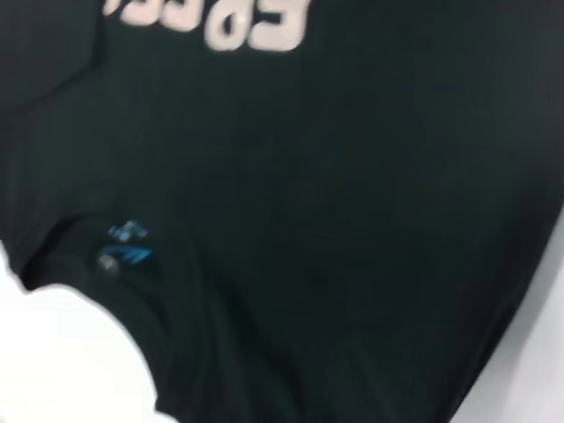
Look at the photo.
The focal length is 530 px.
The camera is separated from pixel (440, 254) by 8.8 inches.
The distance from the camera to pixel (256, 151) is 10.4 inches.
Measured in 3D, the distance from pixel (256, 151) to pixel (440, 254) is 4.0 inches.
